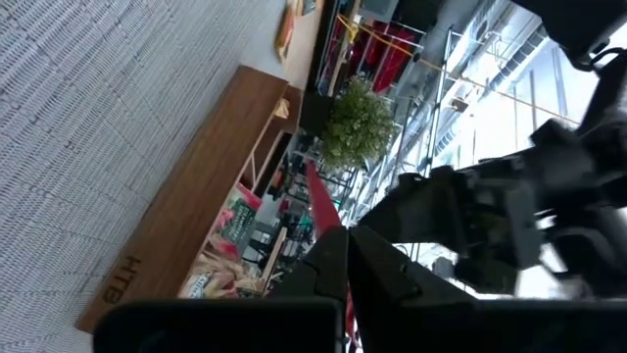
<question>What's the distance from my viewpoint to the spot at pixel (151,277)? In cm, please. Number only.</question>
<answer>21</answer>
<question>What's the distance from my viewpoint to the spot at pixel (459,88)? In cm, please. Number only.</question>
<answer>422</answer>
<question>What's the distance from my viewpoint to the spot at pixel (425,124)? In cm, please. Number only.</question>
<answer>454</answer>
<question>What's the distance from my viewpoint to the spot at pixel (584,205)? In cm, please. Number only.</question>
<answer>26</answer>
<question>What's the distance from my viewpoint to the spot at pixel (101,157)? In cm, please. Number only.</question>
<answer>16</answer>
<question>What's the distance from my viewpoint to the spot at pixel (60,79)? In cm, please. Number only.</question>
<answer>12</answer>
